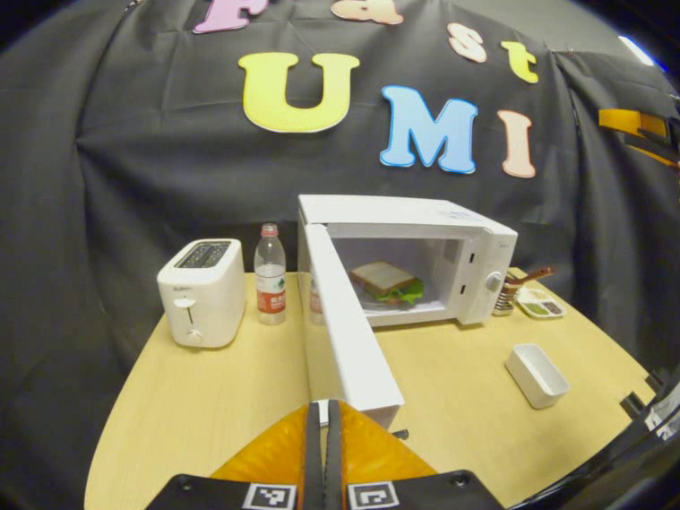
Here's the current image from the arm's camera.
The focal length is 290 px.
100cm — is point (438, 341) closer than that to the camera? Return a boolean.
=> true
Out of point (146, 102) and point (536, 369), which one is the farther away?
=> point (146, 102)
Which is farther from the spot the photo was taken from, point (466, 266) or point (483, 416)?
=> point (466, 266)
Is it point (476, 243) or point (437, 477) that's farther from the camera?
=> point (476, 243)
